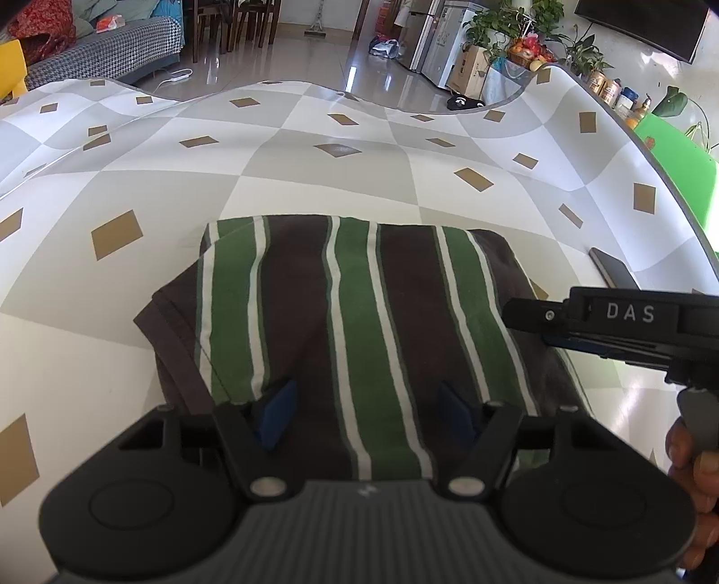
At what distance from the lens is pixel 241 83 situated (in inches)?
53.93

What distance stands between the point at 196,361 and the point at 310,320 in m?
0.065

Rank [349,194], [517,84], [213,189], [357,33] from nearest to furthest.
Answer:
[213,189] → [349,194] → [517,84] → [357,33]

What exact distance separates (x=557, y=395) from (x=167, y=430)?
0.212m

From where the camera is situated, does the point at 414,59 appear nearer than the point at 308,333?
No

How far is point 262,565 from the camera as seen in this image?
0.038 m

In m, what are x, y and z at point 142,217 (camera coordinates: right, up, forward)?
(-0.187, 0.077, 0.226)

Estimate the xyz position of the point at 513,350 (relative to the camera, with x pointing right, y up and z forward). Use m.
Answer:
(0.093, -0.026, 0.197)

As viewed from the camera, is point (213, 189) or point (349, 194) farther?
point (349, 194)

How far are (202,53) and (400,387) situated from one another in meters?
2.695

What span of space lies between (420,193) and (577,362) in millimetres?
223

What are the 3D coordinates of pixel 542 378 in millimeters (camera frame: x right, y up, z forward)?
(113, -44, 191)

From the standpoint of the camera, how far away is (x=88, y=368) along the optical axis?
14.4cm

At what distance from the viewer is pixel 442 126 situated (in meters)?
0.627

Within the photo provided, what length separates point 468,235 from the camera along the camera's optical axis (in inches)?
9.45

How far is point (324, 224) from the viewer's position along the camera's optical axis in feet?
0.675

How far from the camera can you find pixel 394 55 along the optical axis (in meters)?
2.674

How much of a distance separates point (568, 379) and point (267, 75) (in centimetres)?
209.7

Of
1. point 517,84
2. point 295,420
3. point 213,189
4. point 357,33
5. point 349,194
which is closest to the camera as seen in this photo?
point 295,420

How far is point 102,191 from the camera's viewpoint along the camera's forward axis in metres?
0.235

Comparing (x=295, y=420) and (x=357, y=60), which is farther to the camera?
(x=357, y=60)

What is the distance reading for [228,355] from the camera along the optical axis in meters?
0.157

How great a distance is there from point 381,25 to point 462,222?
4.753m
